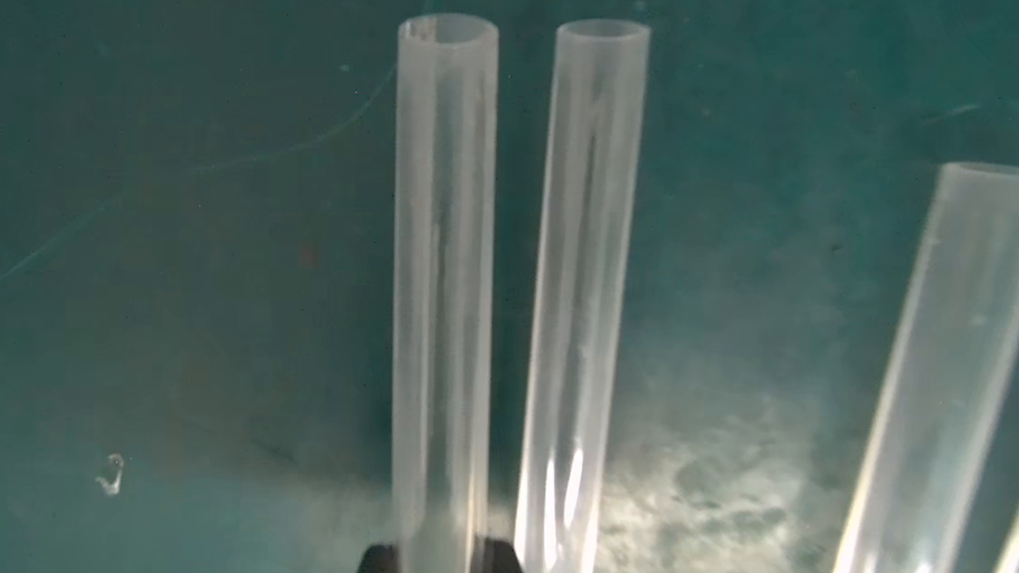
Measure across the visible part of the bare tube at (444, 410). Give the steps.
True span ≈ 1.7 cm
Edge pixels: (394, 410), (486, 411)
Span in pixels = √((486 − 394)² + (411 − 410)²) = 92 px
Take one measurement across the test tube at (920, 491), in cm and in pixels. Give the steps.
True span ≈ 2.0 cm
Edge pixels: (860, 475), (969, 505)
Span in pixels = √((969 − 860)² + (505 − 475)²) = 113 px
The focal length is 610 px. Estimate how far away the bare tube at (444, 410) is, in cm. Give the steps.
Depth = focal length × true span ÷ span in pixels = 610 × 1.7 ÷ 92 = 11.3 cm
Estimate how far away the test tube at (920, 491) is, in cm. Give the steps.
Depth = focal length × true span ÷ span in pixels = 610 × 2.0 ÷ 113 = 10.8 cm
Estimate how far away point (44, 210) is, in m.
0.117
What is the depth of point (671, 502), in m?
0.113
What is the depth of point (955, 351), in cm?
10.6
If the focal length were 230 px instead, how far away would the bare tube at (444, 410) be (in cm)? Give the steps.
Depth = focal length × true span ÷ span in pixels = 230 × 1.7 ÷ 92 = 4.2 cm
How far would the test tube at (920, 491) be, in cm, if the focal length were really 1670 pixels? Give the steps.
Depth = focal length × true span ÷ span in pixels = 1670 × 2.0 ÷ 113 = 29.6 cm
